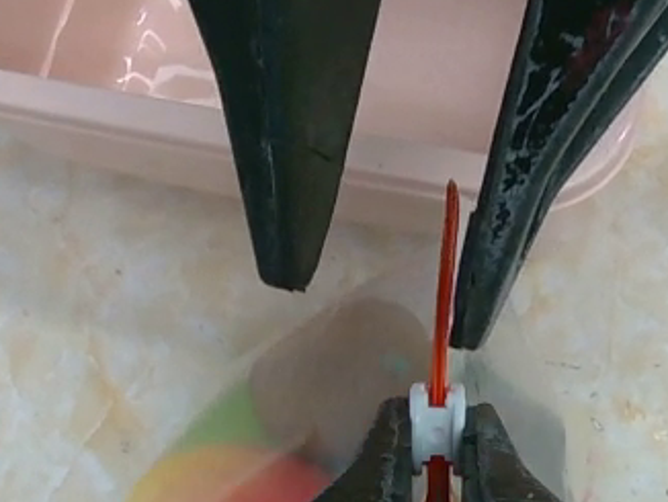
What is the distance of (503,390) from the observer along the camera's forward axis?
0.346 metres

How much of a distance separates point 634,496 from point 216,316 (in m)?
0.209

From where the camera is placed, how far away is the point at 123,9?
0.448 m

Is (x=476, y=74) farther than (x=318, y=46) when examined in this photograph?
Yes

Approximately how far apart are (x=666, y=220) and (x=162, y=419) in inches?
9.88

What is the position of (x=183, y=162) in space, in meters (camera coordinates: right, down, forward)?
(-0.058, -0.034, 0.329)

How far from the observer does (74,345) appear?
40.8 cm

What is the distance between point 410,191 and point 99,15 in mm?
263

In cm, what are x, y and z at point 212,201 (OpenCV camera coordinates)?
(-5.9, -2.4, 41.2)

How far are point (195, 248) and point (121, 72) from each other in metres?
0.110

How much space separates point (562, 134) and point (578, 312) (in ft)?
0.867

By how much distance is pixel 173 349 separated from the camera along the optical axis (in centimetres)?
39.3

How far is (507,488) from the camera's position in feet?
0.325

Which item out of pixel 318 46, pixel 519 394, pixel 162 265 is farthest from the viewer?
pixel 162 265

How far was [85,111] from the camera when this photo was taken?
26.5 centimetres

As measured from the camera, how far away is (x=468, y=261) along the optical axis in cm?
11.8

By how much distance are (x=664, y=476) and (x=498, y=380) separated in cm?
8.2

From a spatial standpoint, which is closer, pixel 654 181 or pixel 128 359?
pixel 654 181

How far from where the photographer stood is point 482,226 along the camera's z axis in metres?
0.113

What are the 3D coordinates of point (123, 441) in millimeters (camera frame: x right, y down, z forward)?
(-98, 90, 386)

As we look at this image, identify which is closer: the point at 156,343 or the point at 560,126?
the point at 560,126

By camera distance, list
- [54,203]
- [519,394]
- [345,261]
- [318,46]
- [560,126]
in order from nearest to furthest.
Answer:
[560,126] < [318,46] < [519,394] < [345,261] < [54,203]

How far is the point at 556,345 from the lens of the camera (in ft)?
1.134
